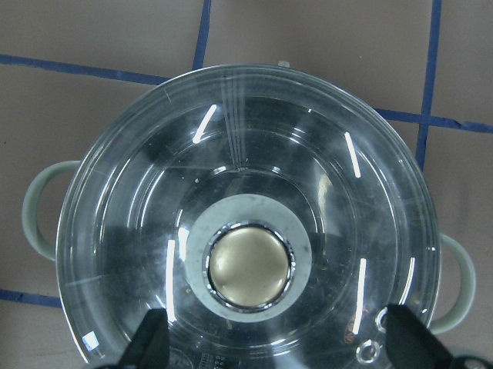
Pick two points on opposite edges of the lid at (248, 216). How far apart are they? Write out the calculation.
Physical size ≈ 23.5 cm
Edge pixels: (61, 216), (434, 216)
Size in the image = 434 - 61 = 373 px
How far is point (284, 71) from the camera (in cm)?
23.4
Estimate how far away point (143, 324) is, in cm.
12.9
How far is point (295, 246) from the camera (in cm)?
17.7
